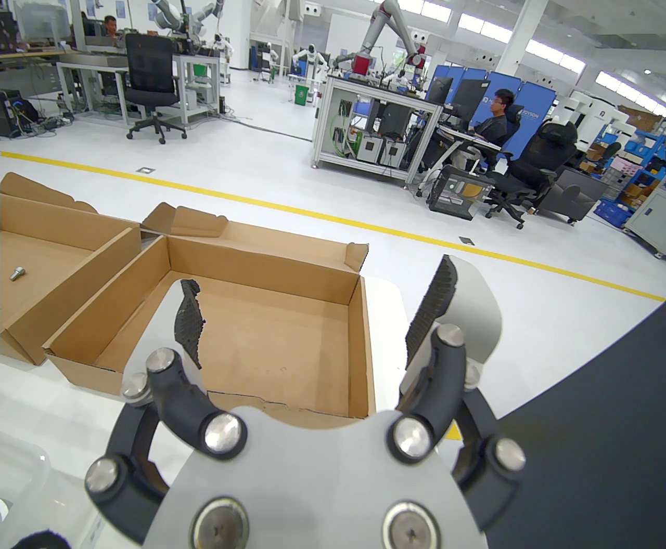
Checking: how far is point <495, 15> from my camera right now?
Somewhere near 458.2 centimetres.
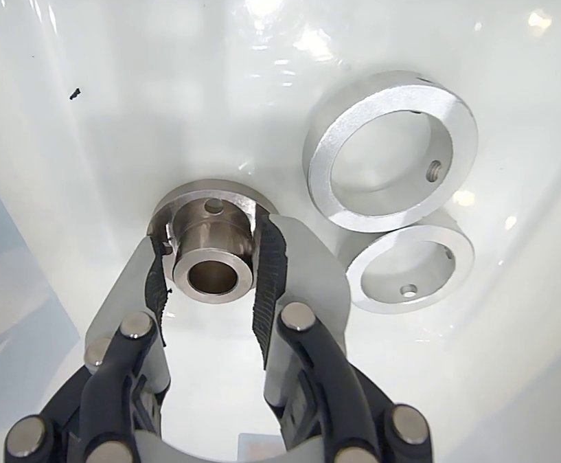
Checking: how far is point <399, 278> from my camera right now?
Somewhere near 15.3 centimetres.
